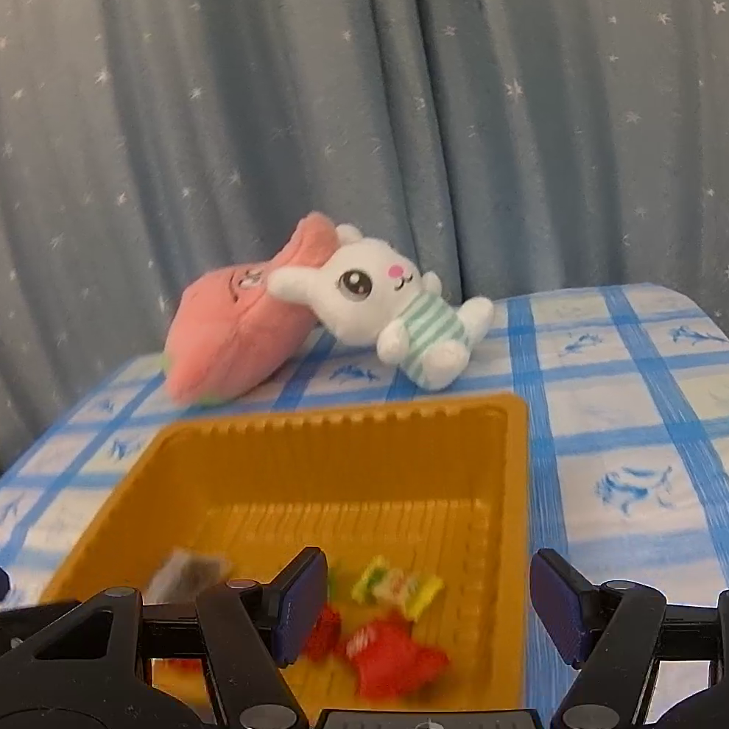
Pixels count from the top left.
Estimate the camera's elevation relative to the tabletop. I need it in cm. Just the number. 23.6
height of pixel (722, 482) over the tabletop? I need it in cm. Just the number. 0.0
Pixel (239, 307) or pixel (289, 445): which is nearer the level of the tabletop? pixel (289, 445)
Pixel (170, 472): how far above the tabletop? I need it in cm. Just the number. 4.5
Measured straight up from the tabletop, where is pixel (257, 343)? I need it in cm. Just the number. 6.1
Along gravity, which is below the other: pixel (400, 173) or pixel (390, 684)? pixel (390, 684)
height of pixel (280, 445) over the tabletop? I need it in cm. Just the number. 5.0
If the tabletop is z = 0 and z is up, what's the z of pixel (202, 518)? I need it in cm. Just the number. 0.0
